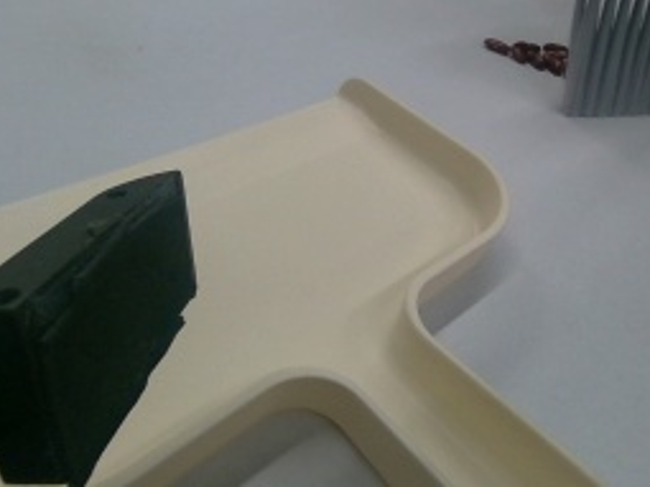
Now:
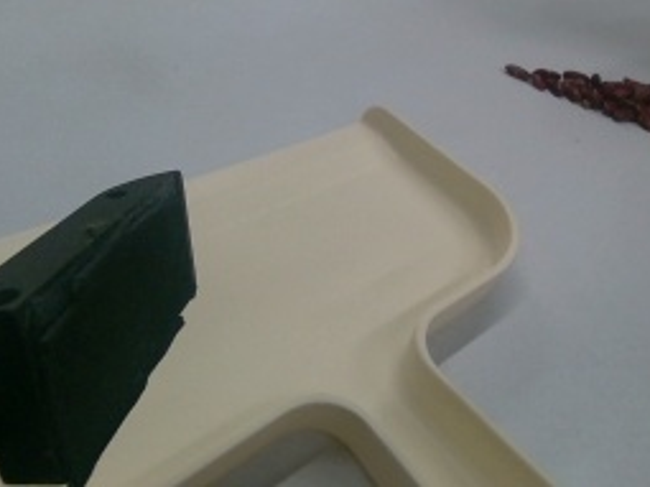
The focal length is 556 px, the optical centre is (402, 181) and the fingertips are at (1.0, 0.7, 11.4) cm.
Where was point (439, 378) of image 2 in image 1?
[435, 347]
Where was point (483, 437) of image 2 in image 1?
[483, 406]
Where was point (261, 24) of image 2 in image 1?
[229, 2]
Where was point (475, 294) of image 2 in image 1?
[466, 261]
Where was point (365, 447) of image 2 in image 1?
[355, 421]
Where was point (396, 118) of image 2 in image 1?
[377, 90]
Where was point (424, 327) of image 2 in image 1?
[414, 296]
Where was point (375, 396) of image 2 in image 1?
[366, 369]
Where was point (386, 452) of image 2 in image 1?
[380, 425]
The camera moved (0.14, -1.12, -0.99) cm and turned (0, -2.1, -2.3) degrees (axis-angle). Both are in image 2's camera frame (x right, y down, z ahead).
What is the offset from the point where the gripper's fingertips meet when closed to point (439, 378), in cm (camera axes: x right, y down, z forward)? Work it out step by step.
In image 1: (435, 347)
Lens distortion: small
With the camera's turn undone = (435, 347) rotated by (0, 2.1, 2.3) degrees = (449, 349)
Shift in y = 349 - 378 = -29 px
Pixels from centre = 349 - 181 = 168 px
Depth = (focal length * move down - pixels from centre * move ahead) / shift = (556 * (-1.12) - 168 * (-0.99)) / (-29) = (-622.72 - (-166.32)) / (-29) = -456.4 / (-29) = 15.7 cm
Right of the camera = (x - centre x) * depth / focal length = (439 - 402) * 15.7 / 556 = 1.0 cm
Down from the camera = (y - centre y) * depth / focal length = (378 - 181) * 15.7 / 556 = 5.6 cm
From the fingertips = (right, down, depth) - fingertips = (1.0, 5.6, 15.7) - (1.0, 0.7, 11.4) = (0.0, 4.9, 4.3) cm
Is that point where the fingertips would close? no
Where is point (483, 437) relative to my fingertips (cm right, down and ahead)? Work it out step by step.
In image 1: (483, 406)
Lens distortion: small
With the camera's turn undone = (483, 406) rotated by (0, 2.1, 2.3) degrees = (495, 411)
Shift in y = 411 - 437 = -26 px
Pixels from centre = 411 - 181 = 230 px
Depth = (focal length * move down - pixels from centre * move ahead) / shift = (556 * (-1.12) - 230 * (-0.99)) / (-26) = (-622.72 - (-227.7)) / (-26) = -395.02 / (-26) = 15.2 cm
Right of the camera = (x - centre x) * depth / focal length = (483 - 402) * 15.2 / 556 = 2.2 cm
Down from the camera = (y - centre y) * depth / focal length = (437 - 181) * 15.2 / 556 = 7.0 cm
From the fingertips = (right, down, depth) - fingertips = (2.2, 7.0, 15.2) - (1.0, 0.7, 11.4) = (1.2, 6.3, 3.8) cm
Is that point where the fingertips would close? no
